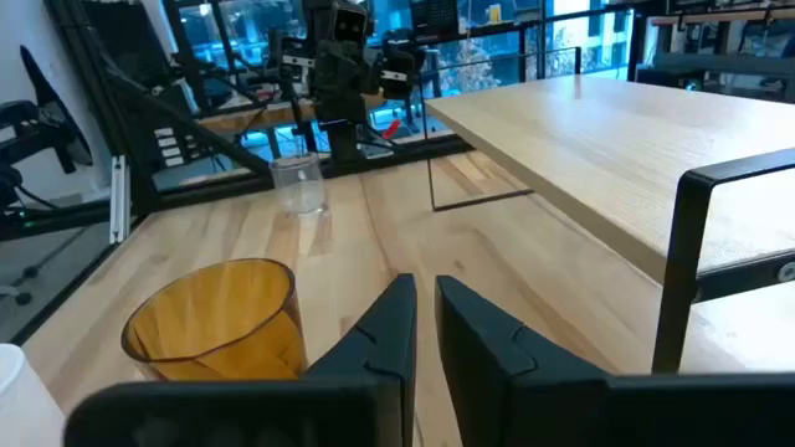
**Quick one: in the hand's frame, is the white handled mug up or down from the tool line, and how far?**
Estimate: 12.9cm down.

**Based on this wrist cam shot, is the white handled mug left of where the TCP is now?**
yes

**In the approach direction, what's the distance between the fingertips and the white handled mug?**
8.1cm.

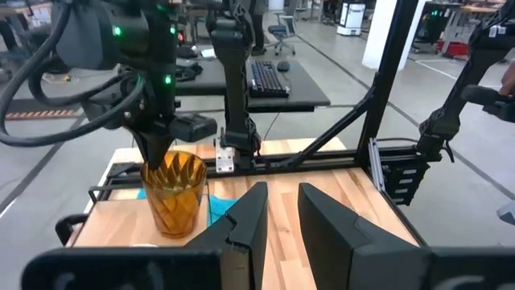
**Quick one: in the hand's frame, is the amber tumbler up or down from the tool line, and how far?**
Estimate: 15.1cm down.

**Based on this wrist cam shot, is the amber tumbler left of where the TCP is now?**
yes

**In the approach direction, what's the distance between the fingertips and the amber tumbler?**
21.8cm.

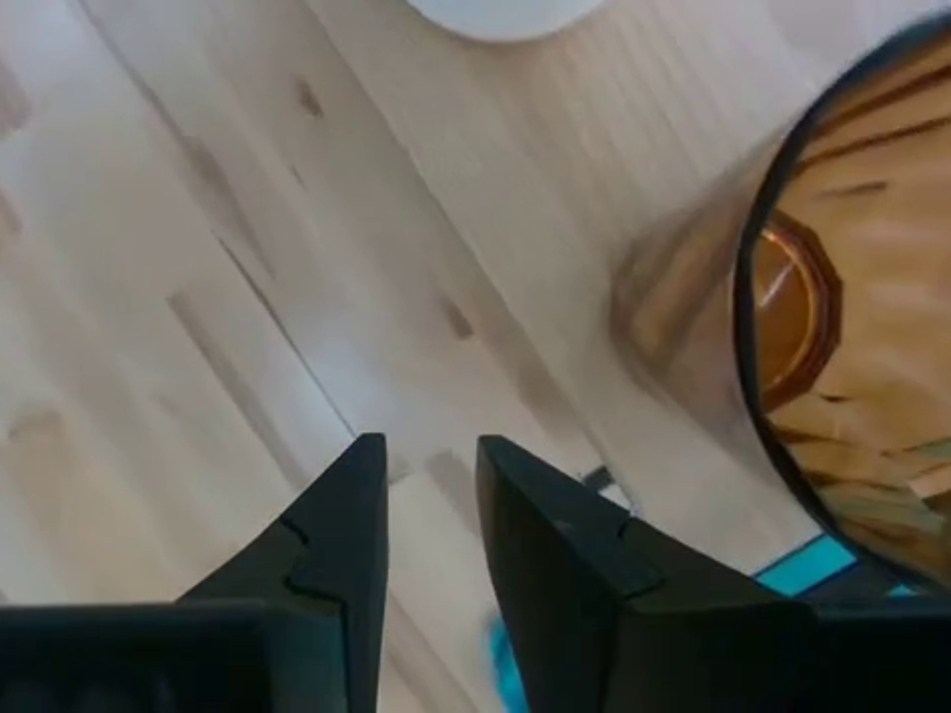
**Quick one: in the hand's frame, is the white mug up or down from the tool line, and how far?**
Estimate: 8.0cm up.

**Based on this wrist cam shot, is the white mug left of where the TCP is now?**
no

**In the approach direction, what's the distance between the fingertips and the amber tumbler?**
9.4cm.

